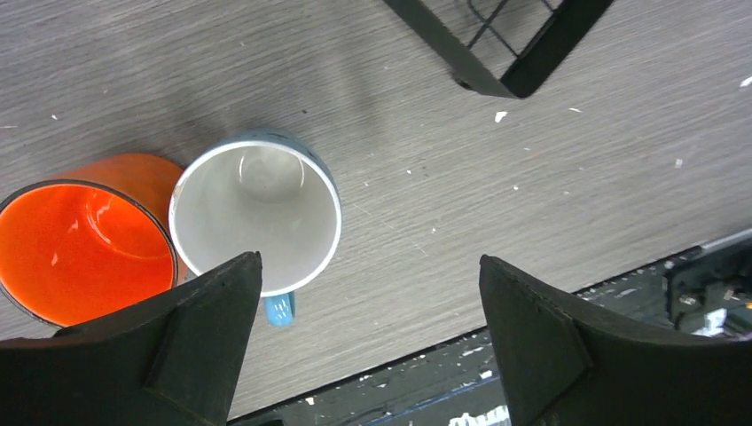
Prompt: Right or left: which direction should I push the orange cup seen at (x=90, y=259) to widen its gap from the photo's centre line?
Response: Left.

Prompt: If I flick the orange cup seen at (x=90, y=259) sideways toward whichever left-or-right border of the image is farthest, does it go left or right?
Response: Right.

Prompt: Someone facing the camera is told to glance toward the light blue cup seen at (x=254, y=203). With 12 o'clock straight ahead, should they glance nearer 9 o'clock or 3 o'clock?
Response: 3 o'clock.

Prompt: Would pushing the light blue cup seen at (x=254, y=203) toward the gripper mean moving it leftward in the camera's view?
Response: No.

